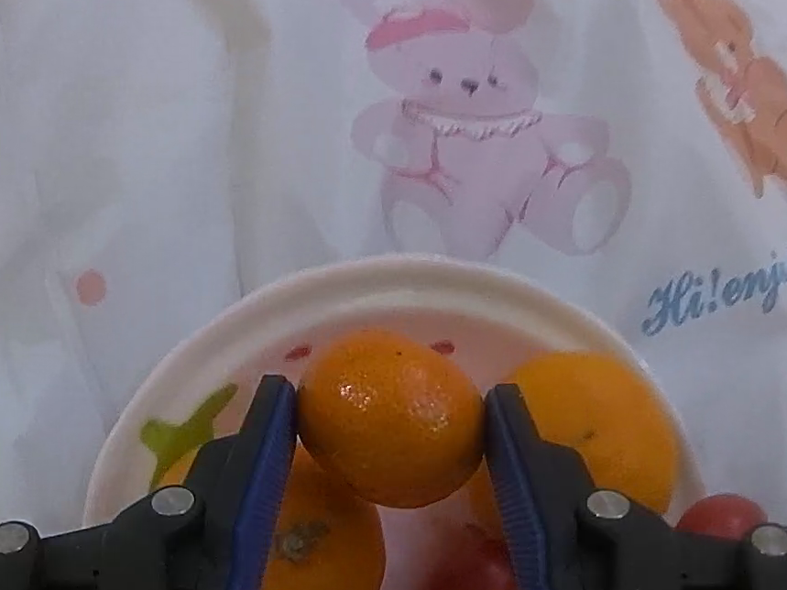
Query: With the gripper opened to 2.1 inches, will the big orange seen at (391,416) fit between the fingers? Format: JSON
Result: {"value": true}
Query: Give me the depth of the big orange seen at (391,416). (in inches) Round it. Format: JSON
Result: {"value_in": 4}
